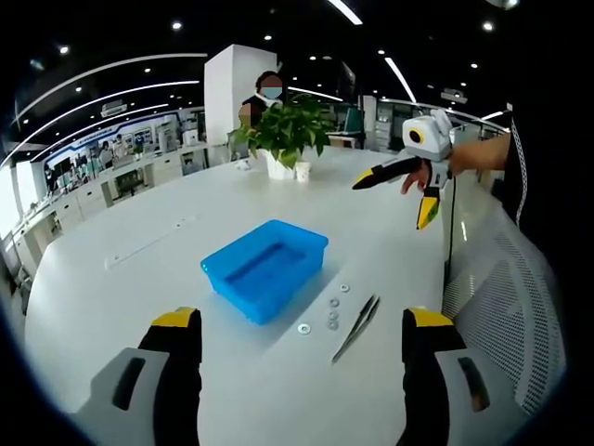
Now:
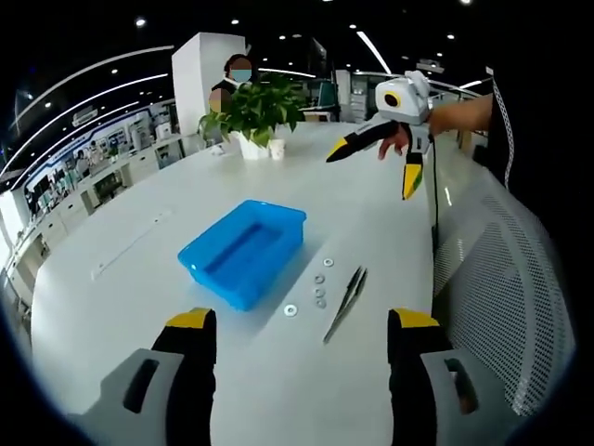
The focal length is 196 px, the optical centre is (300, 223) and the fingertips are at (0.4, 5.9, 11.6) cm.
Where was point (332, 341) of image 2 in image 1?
[340, 361]
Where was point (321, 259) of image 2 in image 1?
[338, 284]
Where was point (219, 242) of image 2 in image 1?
[242, 255]
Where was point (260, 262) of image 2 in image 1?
[282, 280]
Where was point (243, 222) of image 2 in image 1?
[267, 240]
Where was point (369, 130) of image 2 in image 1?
[395, 164]
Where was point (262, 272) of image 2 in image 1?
[281, 290]
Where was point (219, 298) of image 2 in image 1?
[235, 309]
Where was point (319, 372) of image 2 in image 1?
[326, 388]
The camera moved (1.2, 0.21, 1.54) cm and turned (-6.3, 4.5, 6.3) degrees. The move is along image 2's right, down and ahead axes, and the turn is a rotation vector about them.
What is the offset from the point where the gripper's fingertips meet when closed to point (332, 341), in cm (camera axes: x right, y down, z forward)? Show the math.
Match in image 1: (340, 361)
Lens distortion: too large to triangulate
Depth ≈ 18.4 cm
Right of the camera ≈ 3.4 cm
Down from the camera ≈ 12.8 cm
From the fingertips = (right, down, depth) - fingertips = (3.4, 12.8, 18.4) - (0.4, 5.9, 11.6) = (3.0, 6.9, 6.8) cm
Would closing now pinch that exact spot? no
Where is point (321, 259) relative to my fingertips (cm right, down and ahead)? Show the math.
Match in image 1: (338, 284)
Lens distortion: small
With the camera's turn undone = (338, 284) rotated by (6.3, -4.5, -6.3) degrees = (326, 257)
Parallax in x = 326 - 321 = 5 px, too small to triangulate
Depth ≈ 28.6 cm
Right of the camera = (x - centre x) * depth / focal length = (321 - 300) * 28.6 / 196 = 3.1 cm
Down from the camera = (y - centre y) * depth / focal length = (259 - 223) * 28.6 / 196 = 5.3 cm
From the fingertips = (right, down, depth) - fingertips = (3.1, 5.3, 28.6) - (0.4, 5.9, 11.6) = (2.7, -0.6, 17.0) cm
Would closing now pinch that exact spot? no
